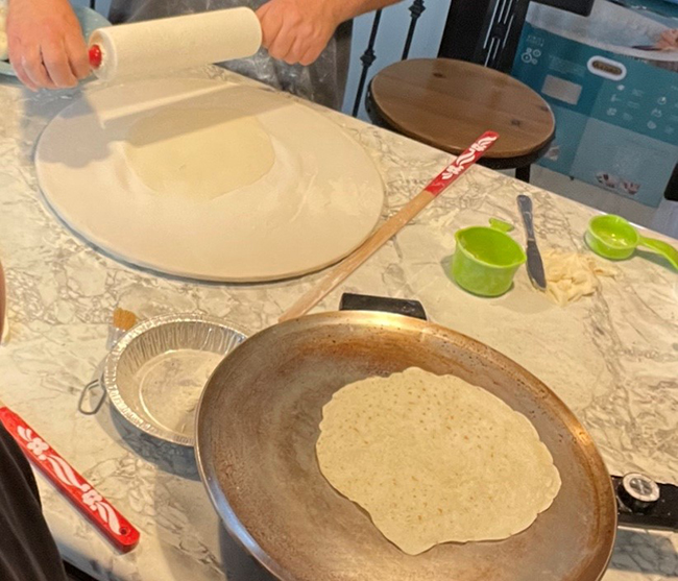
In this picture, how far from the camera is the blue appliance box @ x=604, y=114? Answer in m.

Depth: 2.782 m.

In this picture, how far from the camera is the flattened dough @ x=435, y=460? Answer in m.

Depth: 1.216 m.

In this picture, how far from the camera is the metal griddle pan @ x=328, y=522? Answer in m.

Depth: 1.147 m.

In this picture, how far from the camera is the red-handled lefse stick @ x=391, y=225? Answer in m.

Depth: 1.569 m.

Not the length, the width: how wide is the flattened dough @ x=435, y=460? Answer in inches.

I'd put it at 9.5 in.

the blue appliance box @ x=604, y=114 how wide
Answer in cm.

My estimate is 47.6 cm.

